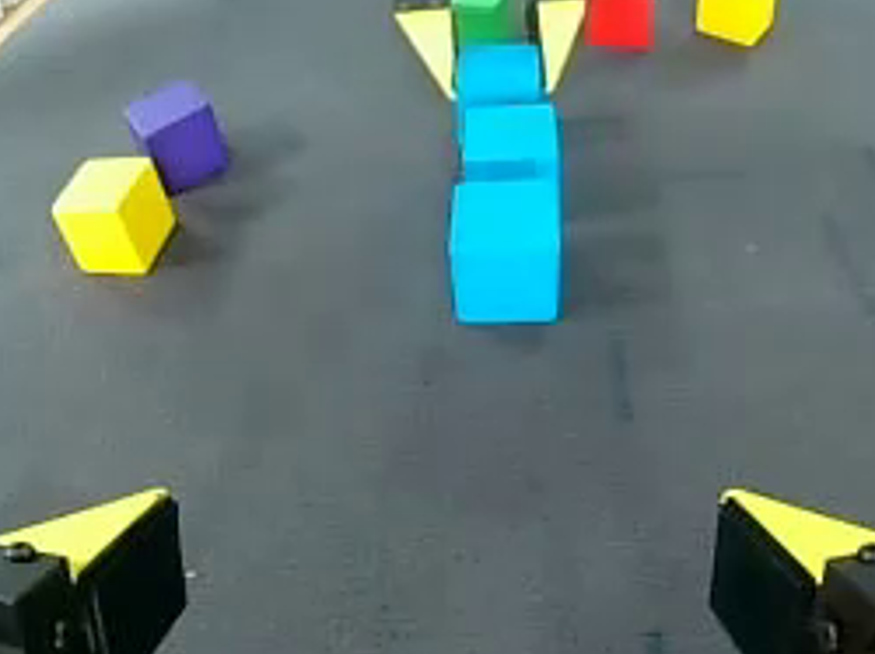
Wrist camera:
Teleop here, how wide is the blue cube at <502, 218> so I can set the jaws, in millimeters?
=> 29mm
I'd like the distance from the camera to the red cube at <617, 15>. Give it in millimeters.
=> 325mm
